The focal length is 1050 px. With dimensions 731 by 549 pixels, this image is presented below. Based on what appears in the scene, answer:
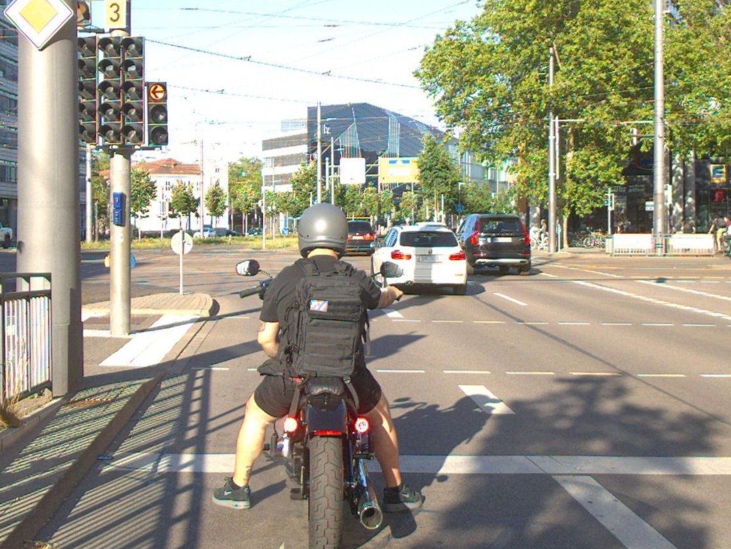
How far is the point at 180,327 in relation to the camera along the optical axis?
15.1 meters

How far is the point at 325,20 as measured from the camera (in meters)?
22.5

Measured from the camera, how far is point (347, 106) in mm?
36244

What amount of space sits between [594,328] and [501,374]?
18.9 ft

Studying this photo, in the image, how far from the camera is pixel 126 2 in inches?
539

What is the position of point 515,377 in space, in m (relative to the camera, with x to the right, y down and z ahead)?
(1.52, 1.00, 10.82)

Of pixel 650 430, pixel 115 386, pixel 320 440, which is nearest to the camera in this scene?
pixel 320 440

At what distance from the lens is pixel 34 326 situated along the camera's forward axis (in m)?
7.59

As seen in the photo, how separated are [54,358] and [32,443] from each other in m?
1.76

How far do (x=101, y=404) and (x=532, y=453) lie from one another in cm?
331

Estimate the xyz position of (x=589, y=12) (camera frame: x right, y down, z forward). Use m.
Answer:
(12.71, -14.18, 59.78)

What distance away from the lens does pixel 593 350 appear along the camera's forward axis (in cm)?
1339

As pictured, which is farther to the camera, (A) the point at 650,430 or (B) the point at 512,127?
(B) the point at 512,127

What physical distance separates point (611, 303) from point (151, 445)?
15.0 meters

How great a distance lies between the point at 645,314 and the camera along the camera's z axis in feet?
61.7

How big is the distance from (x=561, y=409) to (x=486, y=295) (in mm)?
13696

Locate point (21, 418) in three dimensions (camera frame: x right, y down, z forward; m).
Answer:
(-2.27, 0.91, 6.88)

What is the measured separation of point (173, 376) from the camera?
10441mm

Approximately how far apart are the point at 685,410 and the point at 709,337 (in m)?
6.56

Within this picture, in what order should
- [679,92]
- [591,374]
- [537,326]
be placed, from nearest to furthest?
[591,374] → [537,326] → [679,92]

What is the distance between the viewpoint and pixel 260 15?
71.4ft

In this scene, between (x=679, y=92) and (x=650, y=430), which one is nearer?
(x=650, y=430)

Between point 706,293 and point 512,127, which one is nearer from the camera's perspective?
point 706,293
